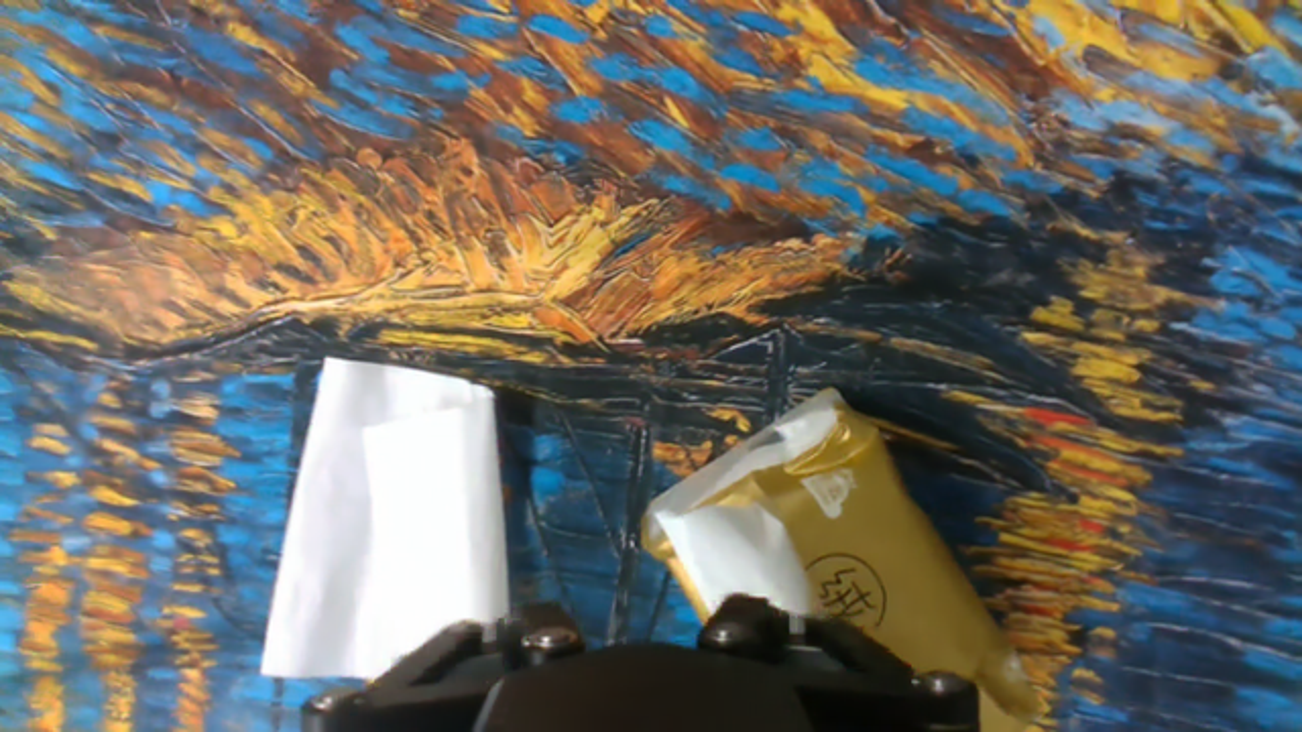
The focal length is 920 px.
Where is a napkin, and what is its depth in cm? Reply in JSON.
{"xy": [391, 572], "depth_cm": 37.5}
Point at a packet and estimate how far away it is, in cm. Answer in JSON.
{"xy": [794, 525], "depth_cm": 30.6}
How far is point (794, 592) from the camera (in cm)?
29.8
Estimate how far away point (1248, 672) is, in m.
0.358
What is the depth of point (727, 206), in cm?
35.7
